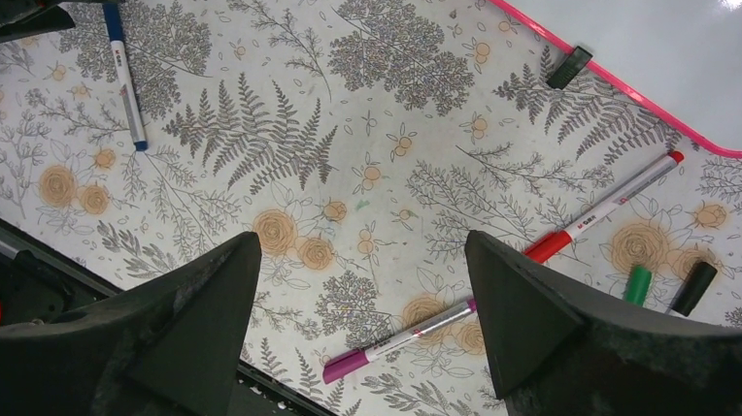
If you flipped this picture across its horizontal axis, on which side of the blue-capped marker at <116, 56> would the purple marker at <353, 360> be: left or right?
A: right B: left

A

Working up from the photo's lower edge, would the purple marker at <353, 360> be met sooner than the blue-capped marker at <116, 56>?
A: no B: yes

B

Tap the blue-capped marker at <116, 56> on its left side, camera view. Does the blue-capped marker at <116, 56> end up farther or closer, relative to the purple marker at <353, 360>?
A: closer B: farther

A

